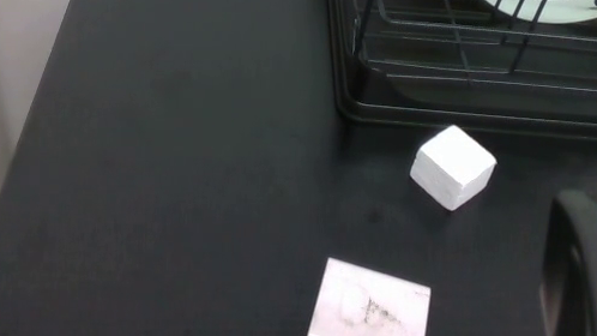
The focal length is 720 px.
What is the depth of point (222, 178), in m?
0.434
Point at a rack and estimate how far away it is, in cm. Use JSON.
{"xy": [427, 55], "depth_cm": 52.9}
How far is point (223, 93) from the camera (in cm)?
49.2
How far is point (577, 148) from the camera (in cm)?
50.4
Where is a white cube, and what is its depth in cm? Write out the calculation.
Location: (453, 167)
Edge pixels: (426, 143), (479, 191)
Size in pixels = √((479 − 426)² + (191 − 143)²) = 72 px
True size ≈ 4.4 cm
Distance = focal length × true size / size in pixels = 720 × 4.4 / 72 = 44.0 cm
